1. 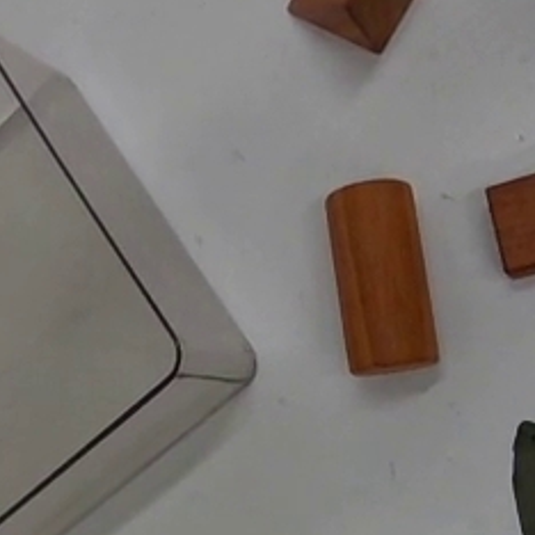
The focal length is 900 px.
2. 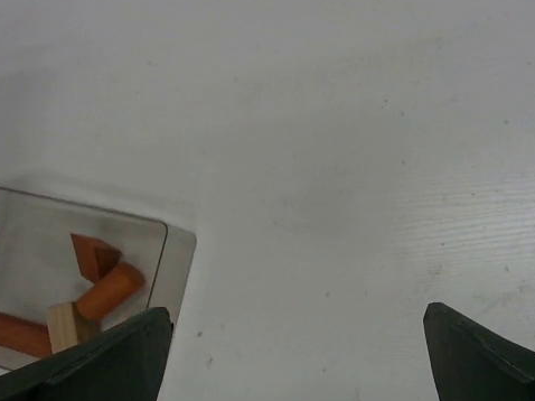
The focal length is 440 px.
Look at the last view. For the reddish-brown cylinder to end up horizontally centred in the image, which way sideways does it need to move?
right
